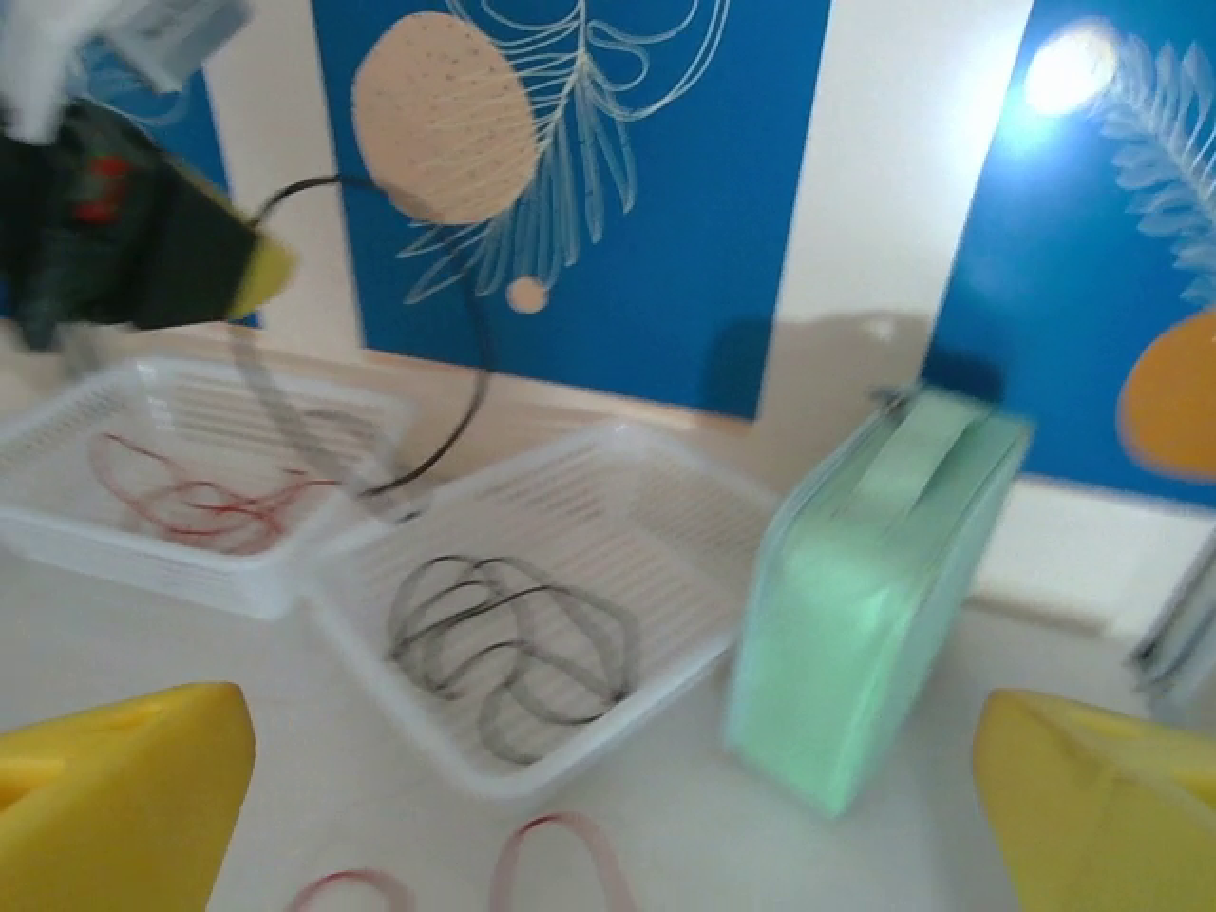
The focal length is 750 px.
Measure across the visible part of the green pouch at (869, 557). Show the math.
Real size ≈ 28.3 cm
Edges: (763, 771), (952, 394)
Size in pixels = √((952 − 763)² + (771 − 394)²) = 422 px
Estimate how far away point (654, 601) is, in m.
0.662
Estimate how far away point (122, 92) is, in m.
0.708
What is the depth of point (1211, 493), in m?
0.590
